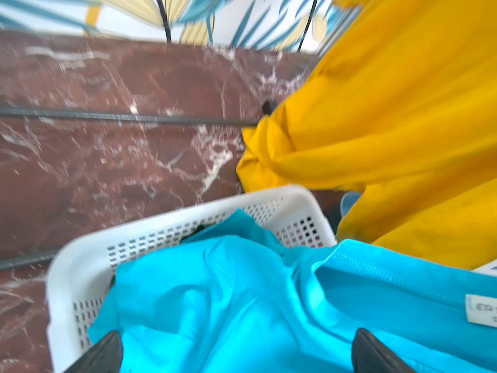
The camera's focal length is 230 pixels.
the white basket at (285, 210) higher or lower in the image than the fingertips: higher
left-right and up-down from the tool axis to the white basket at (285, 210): right 80 mm and down 92 mm
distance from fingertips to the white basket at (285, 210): 308 mm
